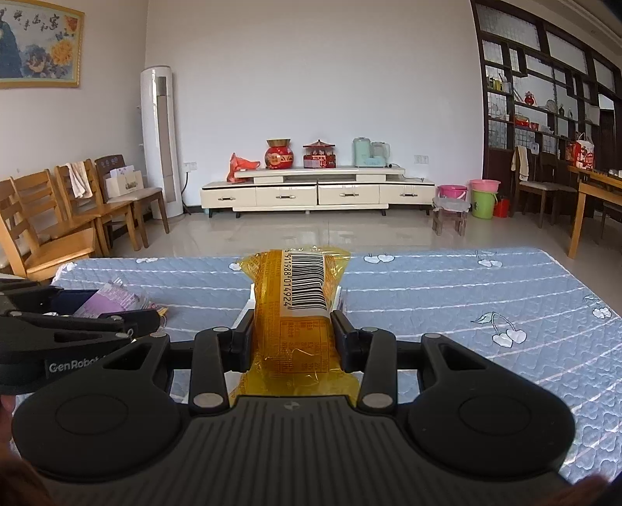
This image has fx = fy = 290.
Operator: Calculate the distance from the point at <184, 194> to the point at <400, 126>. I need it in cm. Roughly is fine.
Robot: Approximately 243 cm.
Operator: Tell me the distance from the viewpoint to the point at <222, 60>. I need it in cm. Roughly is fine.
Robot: It's roughly 249 cm from the lens.
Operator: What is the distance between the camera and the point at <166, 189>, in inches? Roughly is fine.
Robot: Close to 109 in.
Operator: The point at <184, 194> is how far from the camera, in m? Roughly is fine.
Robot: About 3.04 m from the camera.
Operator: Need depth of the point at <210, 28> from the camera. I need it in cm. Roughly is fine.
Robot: Depth: 235 cm.
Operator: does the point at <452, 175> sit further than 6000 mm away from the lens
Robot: Nope
